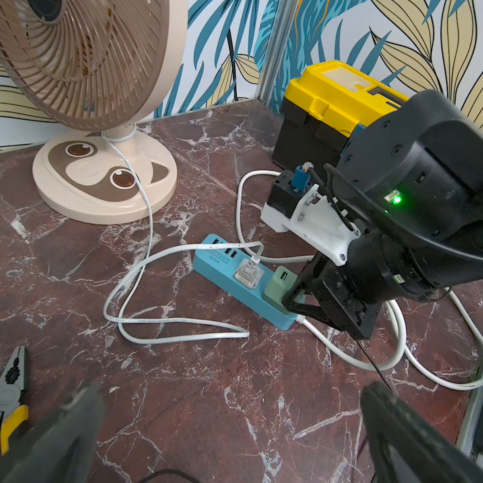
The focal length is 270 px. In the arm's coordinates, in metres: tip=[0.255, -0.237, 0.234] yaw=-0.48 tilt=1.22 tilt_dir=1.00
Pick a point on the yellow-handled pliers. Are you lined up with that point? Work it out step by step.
Yellow-handled pliers: pixel (2, 425)
Spot straight below the gripper: (173, 461)
Error right in the picture ≈ -0.152 m
Error up in the picture ≈ 0.020 m
Picture right, in the arm's axes = (cos(yaw), sin(yaw)) = (cos(-0.48), sin(-0.48)) = (0.887, -0.462)
Picture up, in the arm's axes = (-sin(yaw), cos(yaw)) = (0.462, 0.887)
Move = error right · picture right + error up · picture up = -0.152 · (0.887, -0.462) + 0.020 · (0.462, 0.887) = (-0.126, 0.088) m
Target = tip + move = (0.255, -0.237) + (-0.126, 0.088) = (0.129, -0.149) m
Length of the move = √((-0.126)² + 0.088²) = 0.154 m
Lined up (within 0.02 m)? 0.154 ≥ 0.02, so no
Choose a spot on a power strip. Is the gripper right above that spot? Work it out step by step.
Power strip: pixel (216, 264)
Spot straight below the gripper: (173, 461)
Error right in the picture ≈ 0.029 m
Error up in the picture ≈ 0.199 m
Picture right, in the arm's axes = (cos(yaw), sin(yaw)) = (cos(-0.48), sin(-0.48)) = (0.887, -0.462)
Picture up, in the arm's axes = (-sin(yaw), cos(yaw)) = (0.462, 0.887)
Move = error right · picture right + error up · picture up = 0.029 · (0.887, -0.462) + 0.199 · (0.462, 0.887) = (0.118, 0.163) m
Target = tip + move = (0.255, -0.237) + (0.118, 0.163) = (0.373, -0.074) m
Length of the move = √(0.118² + 0.163²) = 0.201 m
Lined up (within 0.02 m)? 0.201 ≥ 0.02, so no
